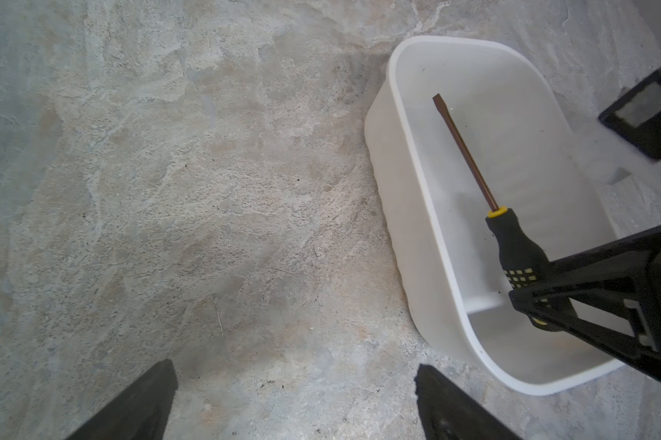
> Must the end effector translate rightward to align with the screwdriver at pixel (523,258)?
yep
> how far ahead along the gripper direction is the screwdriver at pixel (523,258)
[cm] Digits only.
10.7
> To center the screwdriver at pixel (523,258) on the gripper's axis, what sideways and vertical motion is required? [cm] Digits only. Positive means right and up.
[17.8, -3.5]
